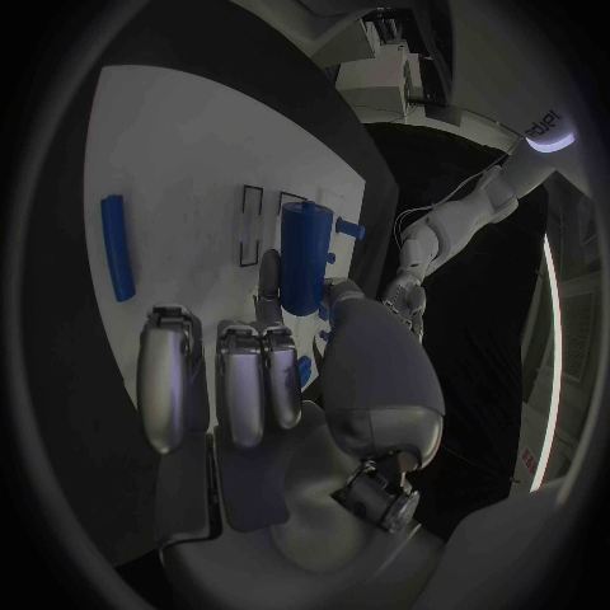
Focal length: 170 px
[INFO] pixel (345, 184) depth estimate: 247 mm
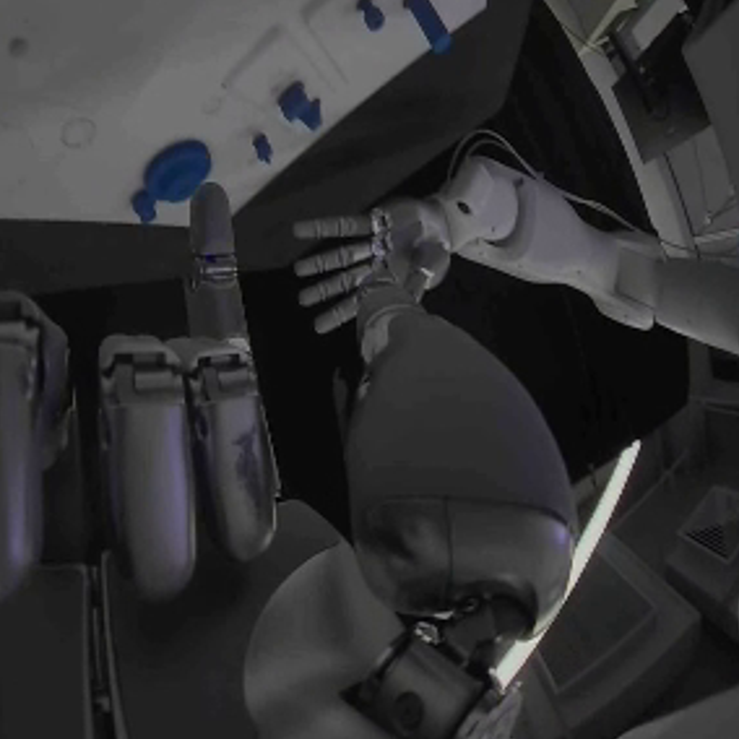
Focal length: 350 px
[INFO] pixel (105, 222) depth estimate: 236 mm
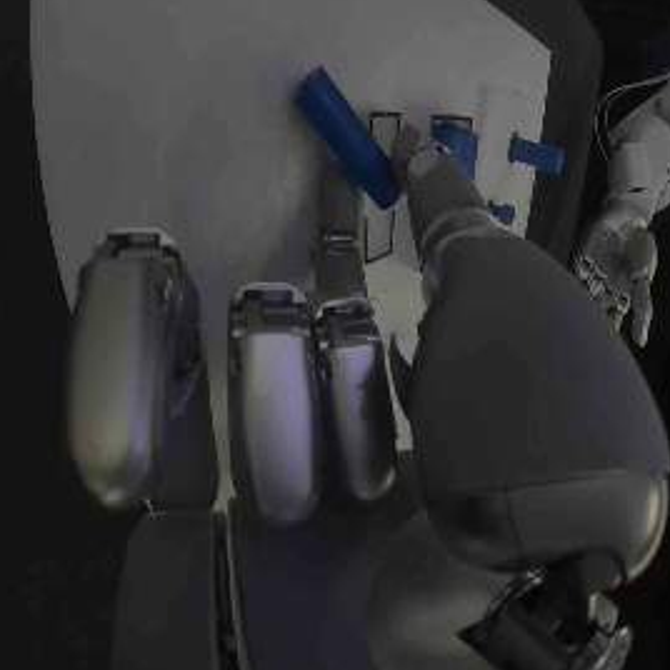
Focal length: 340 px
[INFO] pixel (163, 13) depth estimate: 79 mm
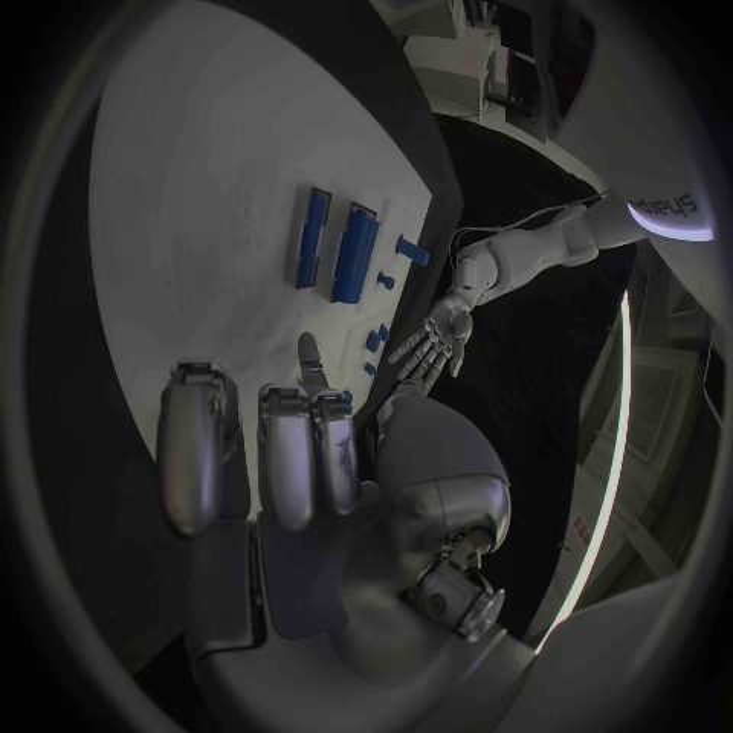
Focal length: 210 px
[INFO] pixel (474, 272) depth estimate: 399 mm
